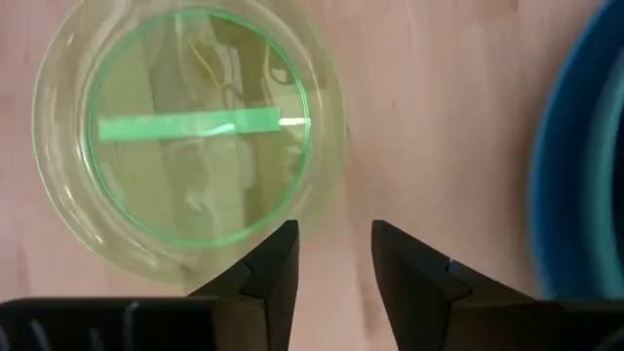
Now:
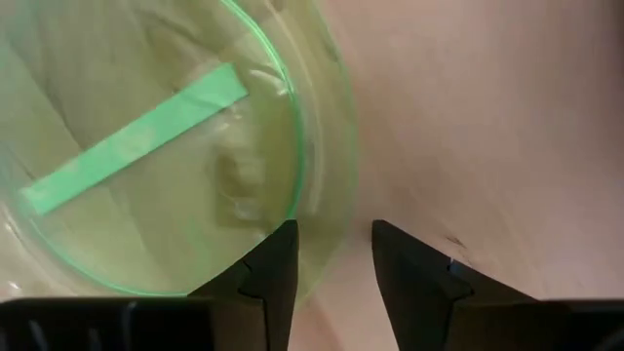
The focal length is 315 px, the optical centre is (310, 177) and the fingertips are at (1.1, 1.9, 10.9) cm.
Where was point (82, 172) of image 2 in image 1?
[148, 125]
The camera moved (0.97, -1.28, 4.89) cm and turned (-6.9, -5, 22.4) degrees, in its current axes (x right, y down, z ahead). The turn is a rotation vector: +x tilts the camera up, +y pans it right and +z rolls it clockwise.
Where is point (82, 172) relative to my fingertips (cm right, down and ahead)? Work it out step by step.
In image 1: (148, 125)
Lens distortion: small
Corrected for the turn = (148, 125) rotated by (6.9, 5, -22.4) degrees = (164, 149)
Shift in x = 164 − 82 = 82 px
Pixels from centre = 164 − 310 = -146 px
Depth = (focal length × move right − pixels from centre × move ahead) / shift = (315 × 0.97 − (-146) × 4.89) / 82 = (305.55 − (-713.94)) / 82 = 1019.49 / 82 = 12.4 cm
Right of the camera = (x − centre x) × depth / focal length = (82 − 310) × 12.4 / 315 = -9.0 cm
Down from the camera = (y − centre y) × depth / focal length = (172 − 177) × 12.4 / 315 = -0.2 cm
Offset = (right, down, depth) − fingertips = (-9.0, -0.2, 12.4) − (1.1, 1.9, 10.9) = (-10.1, -2.1, 1.5) cm
Is that point where the fingertips would close? no
